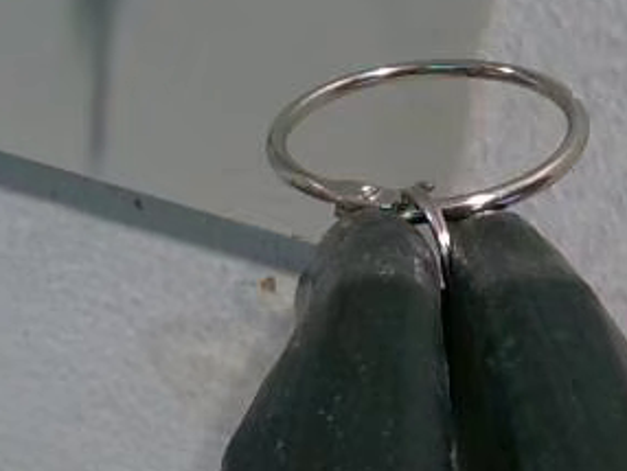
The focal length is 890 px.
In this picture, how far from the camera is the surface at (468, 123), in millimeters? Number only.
155
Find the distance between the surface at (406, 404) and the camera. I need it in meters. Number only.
0.065
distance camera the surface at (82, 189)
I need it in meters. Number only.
0.201
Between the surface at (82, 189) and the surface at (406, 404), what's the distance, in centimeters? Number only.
15.0
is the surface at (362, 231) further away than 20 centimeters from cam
no
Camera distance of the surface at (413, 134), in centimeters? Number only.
16.0
